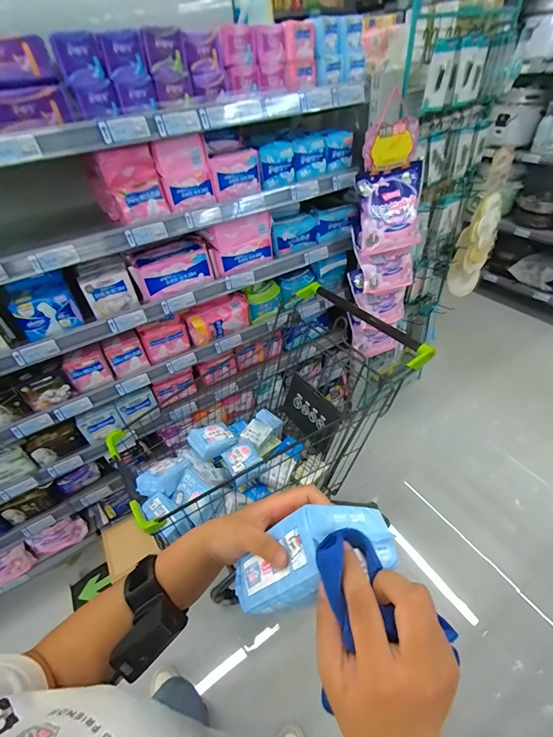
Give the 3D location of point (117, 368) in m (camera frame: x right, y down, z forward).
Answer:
(-0.475, -0.001, 1.007)

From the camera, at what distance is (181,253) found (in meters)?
0.922

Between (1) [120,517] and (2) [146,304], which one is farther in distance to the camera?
(1) [120,517]

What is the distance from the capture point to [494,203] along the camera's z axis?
1251 millimetres

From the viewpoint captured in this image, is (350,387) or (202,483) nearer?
(202,483)

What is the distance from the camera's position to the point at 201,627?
1.208 m

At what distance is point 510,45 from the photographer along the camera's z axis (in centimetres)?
105.8

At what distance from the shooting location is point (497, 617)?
1210 mm

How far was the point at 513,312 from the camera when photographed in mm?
2260

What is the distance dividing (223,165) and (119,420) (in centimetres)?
82.3

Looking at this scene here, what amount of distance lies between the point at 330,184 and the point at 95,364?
87.1 centimetres

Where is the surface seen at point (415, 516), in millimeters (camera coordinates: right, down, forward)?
(601, 639, 1457)

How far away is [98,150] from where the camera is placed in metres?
0.726

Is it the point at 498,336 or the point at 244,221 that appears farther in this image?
the point at 498,336

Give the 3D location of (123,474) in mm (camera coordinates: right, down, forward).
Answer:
(-561, 388, 1239)

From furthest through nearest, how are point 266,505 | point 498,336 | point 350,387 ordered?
point 498,336 > point 350,387 > point 266,505

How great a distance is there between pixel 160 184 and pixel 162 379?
23.02 inches

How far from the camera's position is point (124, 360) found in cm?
100.2

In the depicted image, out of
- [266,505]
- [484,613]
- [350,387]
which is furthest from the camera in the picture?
[350,387]

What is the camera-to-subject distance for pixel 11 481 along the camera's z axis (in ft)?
3.361

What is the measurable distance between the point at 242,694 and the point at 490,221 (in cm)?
188.7

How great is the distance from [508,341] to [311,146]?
2.123 meters

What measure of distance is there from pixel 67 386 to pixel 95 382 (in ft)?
0.237
